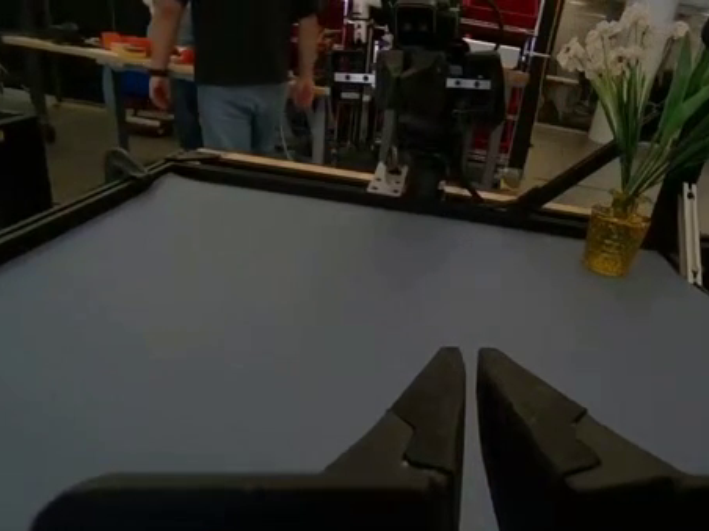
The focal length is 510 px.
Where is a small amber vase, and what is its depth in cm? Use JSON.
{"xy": [618, 226], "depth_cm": 63.6}
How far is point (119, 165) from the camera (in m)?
0.660
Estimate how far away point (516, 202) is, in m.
0.777
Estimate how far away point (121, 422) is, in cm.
30.5
